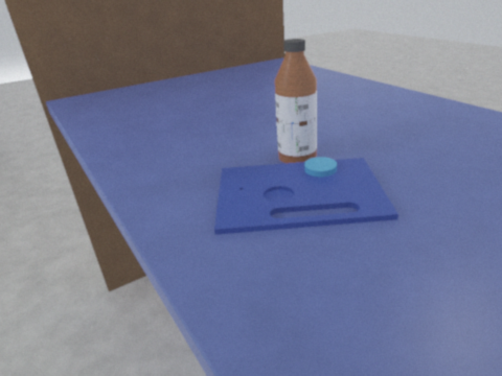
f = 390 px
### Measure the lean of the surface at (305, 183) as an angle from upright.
About 90°

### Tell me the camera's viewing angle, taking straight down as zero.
About 61°

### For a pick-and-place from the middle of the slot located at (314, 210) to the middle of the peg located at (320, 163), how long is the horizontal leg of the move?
About 4 inches

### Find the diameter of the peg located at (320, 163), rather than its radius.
About 2 inches

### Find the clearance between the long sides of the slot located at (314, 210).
About 1 inch

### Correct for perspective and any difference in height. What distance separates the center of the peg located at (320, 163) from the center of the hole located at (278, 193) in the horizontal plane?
About 4 inches

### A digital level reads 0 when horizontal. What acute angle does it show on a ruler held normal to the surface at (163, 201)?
About 90°

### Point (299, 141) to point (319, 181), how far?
About 3 inches

